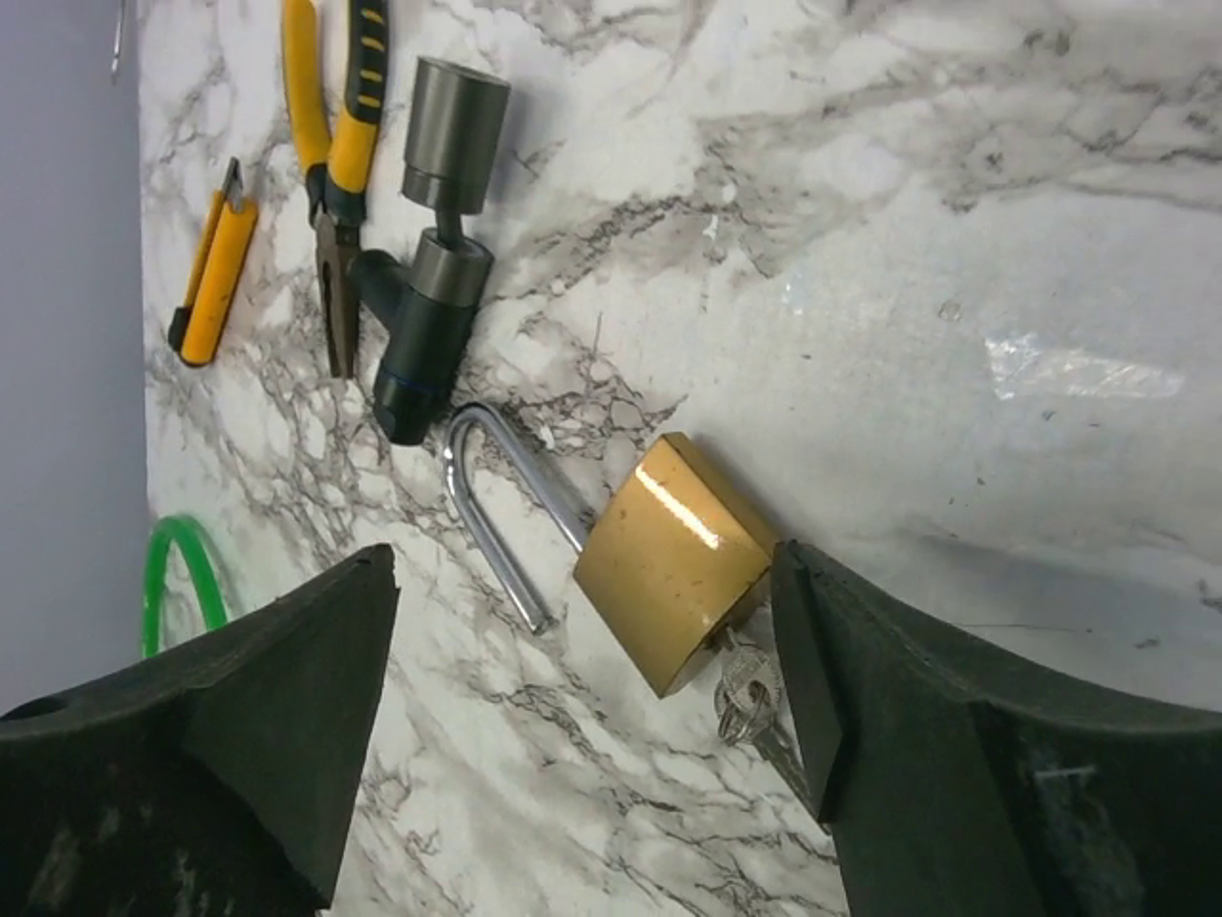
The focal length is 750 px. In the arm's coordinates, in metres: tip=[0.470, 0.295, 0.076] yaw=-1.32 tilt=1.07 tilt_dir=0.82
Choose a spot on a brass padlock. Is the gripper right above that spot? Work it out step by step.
Brass padlock: at (673, 564)
Spot straight below the gripper: (718, 538)
Offset right in the picture ≈ -0.013 m
Offset up in the picture ≈ -0.007 m
Picture right, in the arm's axes = (cos(yaw), sin(yaw)) = (cos(-1.32), sin(-1.32)) = (0.248, -0.969)
Picture up, in the arm's axes = (-sin(yaw), cos(yaw)) = (0.969, 0.248)
Move = offset right × picture right + offset up × picture up = -0.013 × (0.248, -0.969) + (-0.007) × (0.969, 0.248) = (-0.010, 0.011) m
New position = tip + move = (0.470, 0.295) + (-0.010, 0.011) = (0.460, 0.306) m
Distance to move = √((-0.010)² + 0.011²) = 0.015 m
Lined up (within 0.02 m)? 0.015 < 0.02, so yes
